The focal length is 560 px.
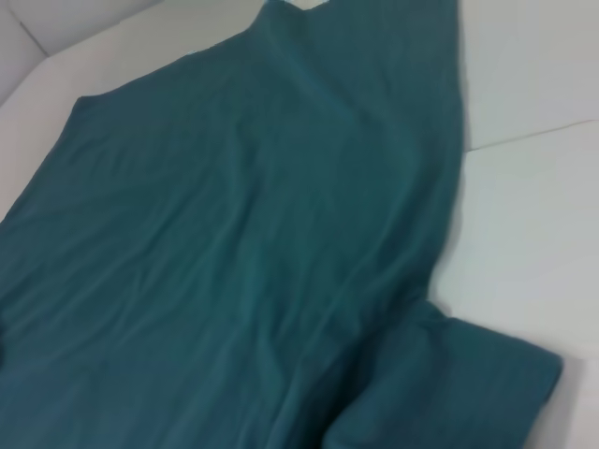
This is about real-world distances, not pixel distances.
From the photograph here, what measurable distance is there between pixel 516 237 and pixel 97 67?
2.573 ft

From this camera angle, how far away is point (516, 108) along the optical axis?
36.7cm

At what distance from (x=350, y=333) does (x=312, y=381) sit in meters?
0.032

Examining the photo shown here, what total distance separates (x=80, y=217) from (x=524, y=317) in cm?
43.4

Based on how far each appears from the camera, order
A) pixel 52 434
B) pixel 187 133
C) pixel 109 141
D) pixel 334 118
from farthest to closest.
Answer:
1. pixel 109 141
2. pixel 187 133
3. pixel 334 118
4. pixel 52 434

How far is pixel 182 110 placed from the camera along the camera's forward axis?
24.49 inches

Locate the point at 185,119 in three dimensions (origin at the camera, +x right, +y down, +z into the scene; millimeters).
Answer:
(-126, -114, 600)

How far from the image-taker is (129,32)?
3.119 feet

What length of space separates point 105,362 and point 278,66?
338 millimetres

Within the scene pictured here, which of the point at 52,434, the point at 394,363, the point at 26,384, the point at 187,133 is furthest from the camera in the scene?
the point at 187,133

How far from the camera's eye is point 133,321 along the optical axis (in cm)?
39.9

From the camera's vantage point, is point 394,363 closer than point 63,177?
Yes

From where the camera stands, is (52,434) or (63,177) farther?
(63,177)

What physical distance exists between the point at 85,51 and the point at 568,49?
0.851 meters

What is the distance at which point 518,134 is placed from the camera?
1.143 ft

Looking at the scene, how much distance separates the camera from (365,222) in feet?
1.168

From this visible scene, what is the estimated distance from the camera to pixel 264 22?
0.658m

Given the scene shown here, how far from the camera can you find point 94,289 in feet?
1.484

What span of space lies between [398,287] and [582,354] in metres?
0.095

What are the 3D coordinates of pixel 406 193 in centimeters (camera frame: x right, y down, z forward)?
(6.4, -2.1, 35.7)

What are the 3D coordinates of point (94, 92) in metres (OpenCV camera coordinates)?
(-0.301, -0.193, 0.818)

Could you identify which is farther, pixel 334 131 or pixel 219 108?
pixel 219 108

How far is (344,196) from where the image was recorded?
385 millimetres
